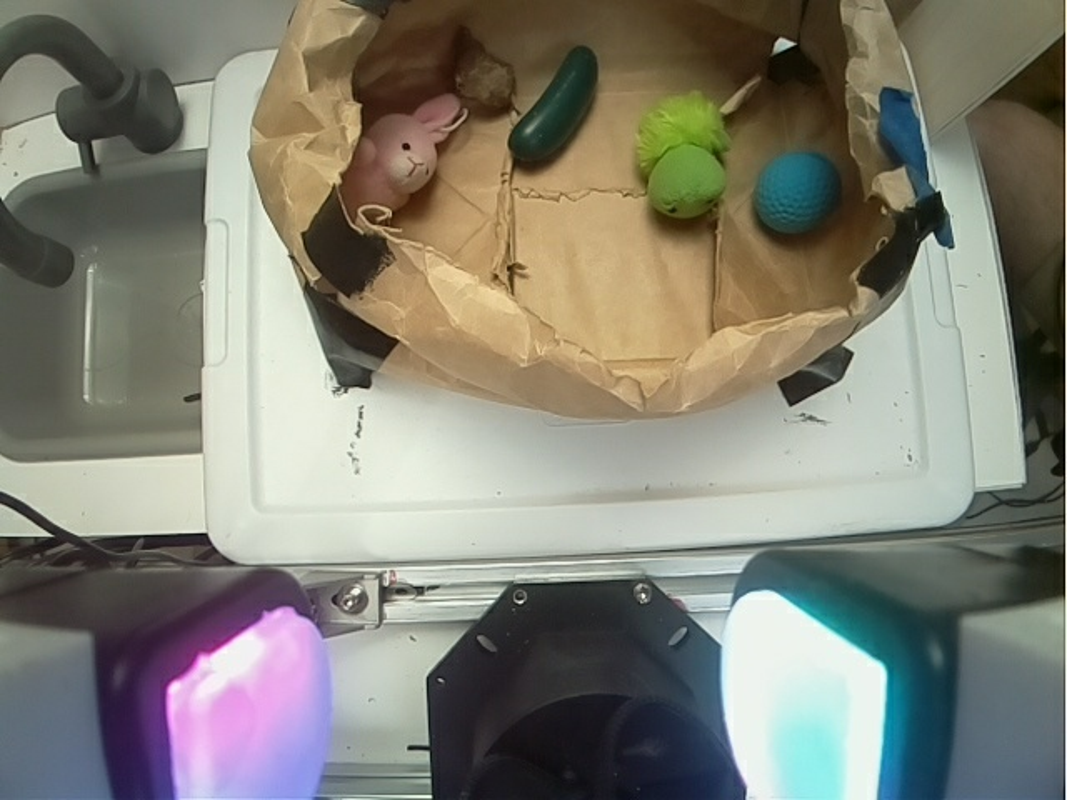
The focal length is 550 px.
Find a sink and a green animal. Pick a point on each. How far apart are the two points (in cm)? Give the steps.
Sink: at (92, 319), depth ≈ 36.9 cm
Green animal: at (682, 154), depth ≈ 26.0 cm
Difference in the image plane ≈ 38.1 cm
Depth difference = 36.9 - 26.0 = 10.9 cm
Total distance = √(difference in the image plane² + depth difference²) = √(38.1² + 10.9²) = 39.6 cm
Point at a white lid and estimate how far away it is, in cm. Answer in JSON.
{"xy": [584, 484], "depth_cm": 29.5}
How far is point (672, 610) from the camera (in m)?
0.27
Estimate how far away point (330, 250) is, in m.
0.19
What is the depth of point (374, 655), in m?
0.30
